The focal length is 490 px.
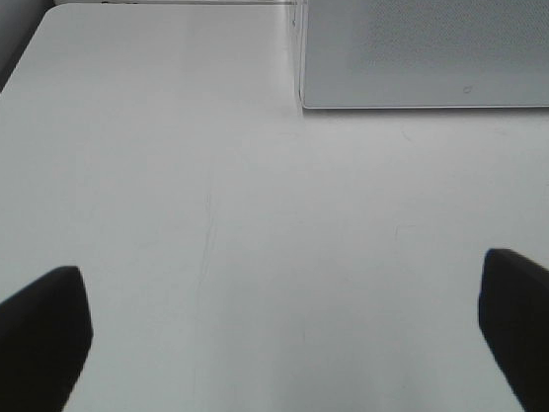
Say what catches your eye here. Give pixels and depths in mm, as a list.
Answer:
- microwave door [452, 32]: 435 mm

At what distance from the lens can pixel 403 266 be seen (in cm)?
40.9

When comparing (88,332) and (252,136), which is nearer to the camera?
(88,332)

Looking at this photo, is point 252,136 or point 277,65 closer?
point 252,136

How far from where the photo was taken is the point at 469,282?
1.307ft

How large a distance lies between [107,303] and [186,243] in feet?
0.254

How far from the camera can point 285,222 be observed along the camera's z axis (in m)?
0.438

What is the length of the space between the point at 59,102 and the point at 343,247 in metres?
0.358

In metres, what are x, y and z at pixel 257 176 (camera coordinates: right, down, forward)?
(-0.017, -0.029, 0.474)

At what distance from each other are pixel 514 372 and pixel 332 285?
290mm

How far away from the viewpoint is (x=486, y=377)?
0.352m

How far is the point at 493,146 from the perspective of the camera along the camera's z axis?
49.1 centimetres

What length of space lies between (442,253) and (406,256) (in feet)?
0.102

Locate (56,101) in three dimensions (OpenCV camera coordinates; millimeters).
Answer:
(-243, -117, 549)

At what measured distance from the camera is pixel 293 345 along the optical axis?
0.369 m

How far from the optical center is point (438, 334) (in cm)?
37.2

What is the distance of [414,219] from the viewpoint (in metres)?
0.436
